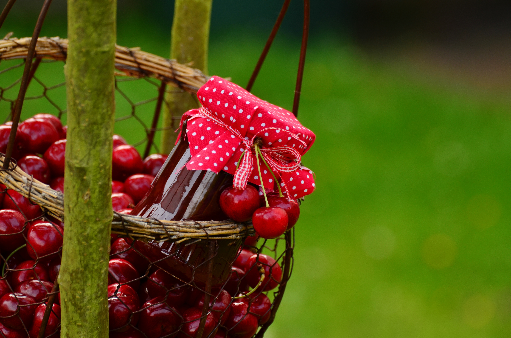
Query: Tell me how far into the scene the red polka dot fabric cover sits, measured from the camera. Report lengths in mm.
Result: About 462 millimeters
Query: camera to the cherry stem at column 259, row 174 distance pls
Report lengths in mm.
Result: About 441 millimeters
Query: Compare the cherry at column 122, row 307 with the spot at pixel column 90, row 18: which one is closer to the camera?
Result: The spot at pixel column 90, row 18
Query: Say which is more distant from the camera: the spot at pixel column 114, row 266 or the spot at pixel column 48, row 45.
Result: The spot at pixel column 48, row 45
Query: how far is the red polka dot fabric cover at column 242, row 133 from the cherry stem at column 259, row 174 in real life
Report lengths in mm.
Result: About 35 millimeters
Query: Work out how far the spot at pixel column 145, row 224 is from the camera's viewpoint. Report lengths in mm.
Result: About 427 millimeters
